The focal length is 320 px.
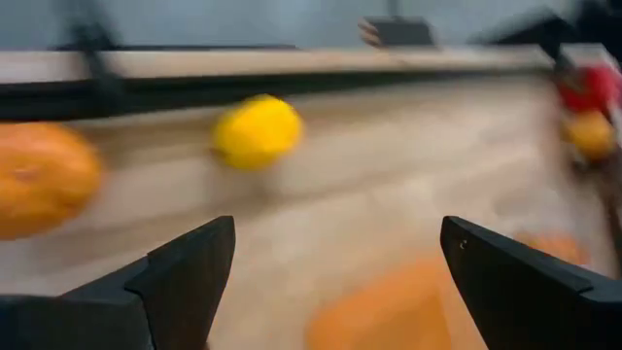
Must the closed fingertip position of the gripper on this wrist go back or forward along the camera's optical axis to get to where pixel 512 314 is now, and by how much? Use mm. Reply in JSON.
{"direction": "back", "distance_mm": 34}

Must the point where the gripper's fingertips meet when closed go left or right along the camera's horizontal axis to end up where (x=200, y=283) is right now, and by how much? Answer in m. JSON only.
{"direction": "left", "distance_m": 0.039}

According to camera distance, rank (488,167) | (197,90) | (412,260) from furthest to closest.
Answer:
(488,167) → (412,260) → (197,90)

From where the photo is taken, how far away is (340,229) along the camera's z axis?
0.971 ft

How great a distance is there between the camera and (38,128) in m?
0.16

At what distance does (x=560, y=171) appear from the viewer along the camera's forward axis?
0.49m

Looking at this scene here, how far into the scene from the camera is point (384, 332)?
1.017 ft

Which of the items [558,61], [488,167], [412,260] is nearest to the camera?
[412,260]

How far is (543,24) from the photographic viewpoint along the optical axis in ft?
1.67

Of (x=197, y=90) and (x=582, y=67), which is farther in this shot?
(x=582, y=67)

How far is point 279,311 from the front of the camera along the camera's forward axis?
26.3cm

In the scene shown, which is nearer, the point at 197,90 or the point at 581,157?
the point at 197,90

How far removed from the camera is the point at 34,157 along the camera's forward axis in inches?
6.18

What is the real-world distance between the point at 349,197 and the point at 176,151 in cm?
15.8

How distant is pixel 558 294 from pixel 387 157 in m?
0.27

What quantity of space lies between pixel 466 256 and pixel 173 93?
216 mm

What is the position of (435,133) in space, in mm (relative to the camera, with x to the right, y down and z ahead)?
(142, -51, 364)

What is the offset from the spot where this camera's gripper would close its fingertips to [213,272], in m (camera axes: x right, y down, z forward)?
(-0.038, 0.007, -0.022)

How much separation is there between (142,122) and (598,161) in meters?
0.68

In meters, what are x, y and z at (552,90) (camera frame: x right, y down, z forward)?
(0.380, -0.138, 0.493)

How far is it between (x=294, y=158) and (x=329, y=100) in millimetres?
68

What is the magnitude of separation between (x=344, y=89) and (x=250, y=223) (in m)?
0.15

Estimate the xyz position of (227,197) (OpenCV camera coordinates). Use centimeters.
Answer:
(-6.8, 1.6, 25.0)

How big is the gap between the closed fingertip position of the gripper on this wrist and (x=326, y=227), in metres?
0.18

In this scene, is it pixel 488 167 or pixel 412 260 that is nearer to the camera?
pixel 412 260

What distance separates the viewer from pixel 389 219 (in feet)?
1.06

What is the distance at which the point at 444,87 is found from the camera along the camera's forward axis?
14.78 inches
